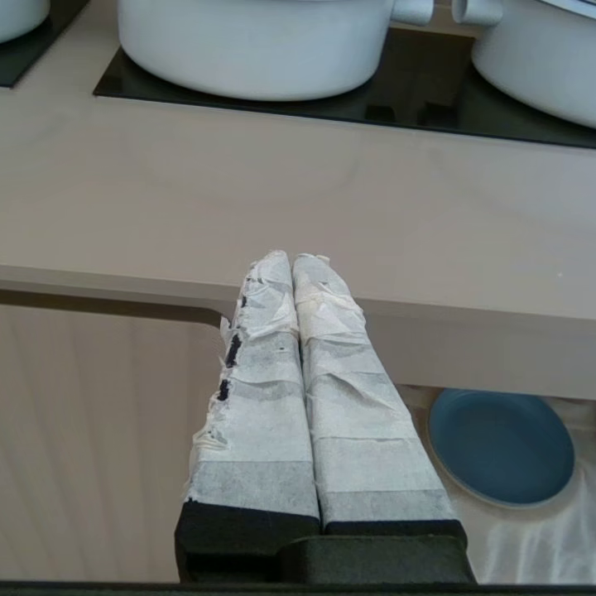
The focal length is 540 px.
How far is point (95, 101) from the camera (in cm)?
54.3
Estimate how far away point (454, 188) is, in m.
0.489
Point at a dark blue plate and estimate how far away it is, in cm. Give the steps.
Pixel: (500, 439)
Edges: (432, 443), (574, 455)
Span in pixels = sqrt((574 - 432)**2 + (455 - 443)**2) = 143 px
Physical span ~ 18.9 cm
Distance from the camera = focal length * physical span / span in pixels = 540 * 18.9 / 143 = 71.4 cm
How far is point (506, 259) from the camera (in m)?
0.418
